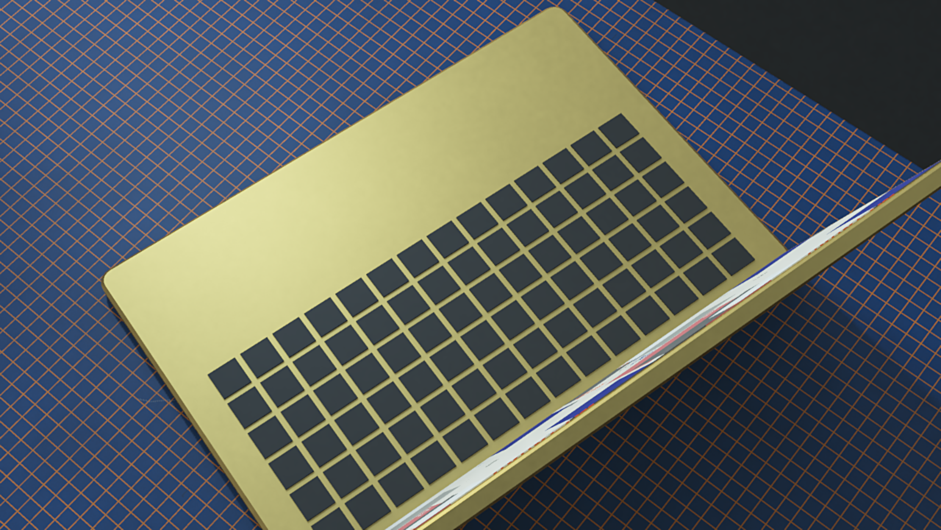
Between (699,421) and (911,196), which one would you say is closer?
(911,196)

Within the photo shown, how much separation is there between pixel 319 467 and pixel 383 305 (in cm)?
9.1

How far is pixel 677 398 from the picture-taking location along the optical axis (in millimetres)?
690

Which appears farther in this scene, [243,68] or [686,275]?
[243,68]

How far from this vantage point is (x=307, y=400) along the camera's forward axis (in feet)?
2.220

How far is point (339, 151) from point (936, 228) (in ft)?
1.058

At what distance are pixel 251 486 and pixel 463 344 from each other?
0.126 metres

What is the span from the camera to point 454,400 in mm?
677

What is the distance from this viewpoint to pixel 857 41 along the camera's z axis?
5.381 feet

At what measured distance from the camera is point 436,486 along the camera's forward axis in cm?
65.8

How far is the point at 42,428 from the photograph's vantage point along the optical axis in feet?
2.246

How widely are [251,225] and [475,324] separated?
131 millimetres

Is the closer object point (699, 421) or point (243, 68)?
point (699, 421)

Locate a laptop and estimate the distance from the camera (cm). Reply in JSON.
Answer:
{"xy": [459, 288], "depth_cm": 70.5}

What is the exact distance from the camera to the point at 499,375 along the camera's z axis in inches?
26.87

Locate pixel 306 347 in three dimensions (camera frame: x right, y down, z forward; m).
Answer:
(-0.082, 0.041, 0.691)

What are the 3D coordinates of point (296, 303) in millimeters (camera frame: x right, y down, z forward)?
(-89, 20, 702)

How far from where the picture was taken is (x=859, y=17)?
1.656 m
